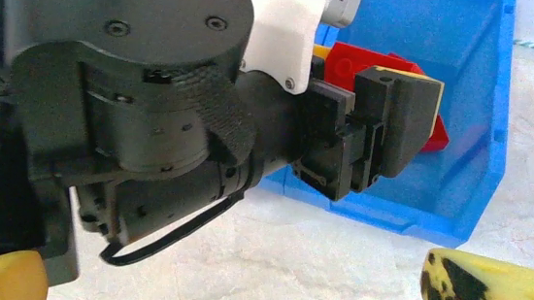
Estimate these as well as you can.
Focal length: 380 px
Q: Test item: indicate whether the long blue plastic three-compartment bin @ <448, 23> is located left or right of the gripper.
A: Right
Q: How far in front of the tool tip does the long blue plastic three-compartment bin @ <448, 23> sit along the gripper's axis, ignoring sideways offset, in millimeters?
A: Around 337 mm
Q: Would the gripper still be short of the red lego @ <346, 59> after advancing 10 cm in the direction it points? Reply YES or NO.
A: YES
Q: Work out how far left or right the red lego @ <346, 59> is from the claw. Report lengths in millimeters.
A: 88 mm to the right
